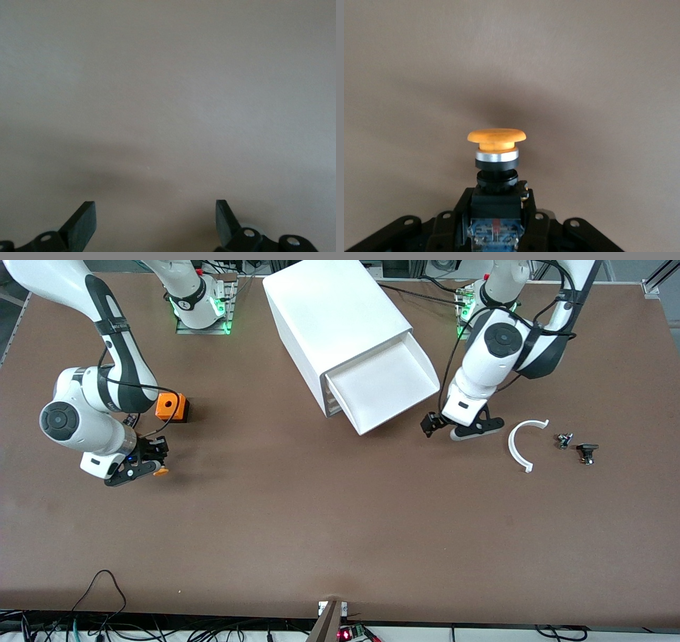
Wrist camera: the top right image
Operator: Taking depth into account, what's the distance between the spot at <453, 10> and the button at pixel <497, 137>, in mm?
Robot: 160 millimetres.
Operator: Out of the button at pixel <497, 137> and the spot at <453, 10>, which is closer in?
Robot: The button at pixel <497, 137>.
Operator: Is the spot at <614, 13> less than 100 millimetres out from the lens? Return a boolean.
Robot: False
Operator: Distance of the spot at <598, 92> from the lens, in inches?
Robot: 9.1 inches.
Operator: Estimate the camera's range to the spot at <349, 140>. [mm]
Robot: 252 millimetres.
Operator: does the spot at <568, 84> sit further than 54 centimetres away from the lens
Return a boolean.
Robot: False
